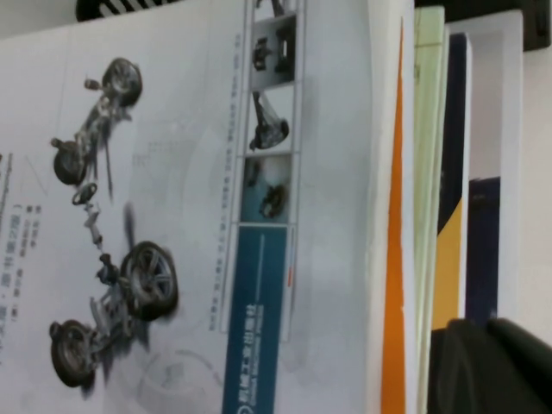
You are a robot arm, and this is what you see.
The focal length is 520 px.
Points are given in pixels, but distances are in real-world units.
The direct distance between point (518, 398) and point (547, 372) works out to 0.013m.
The camera depth at point (547, 372) is 0.091m.
Point (432, 291) sits 0.213m from the camera.
Point (515, 245) sits deeper in the scene than point (518, 398), by 0.163m.
In the real scene, point (528, 354) and point (417, 143) are separated by 0.121m, point to point.
From the lens, point (528, 354) is about 0.097m away.
The segment joining point (432, 291) and point (463, 75) has a length of 0.095m.
The estimated depth of point (417, 143) from the camera is 0.205m.
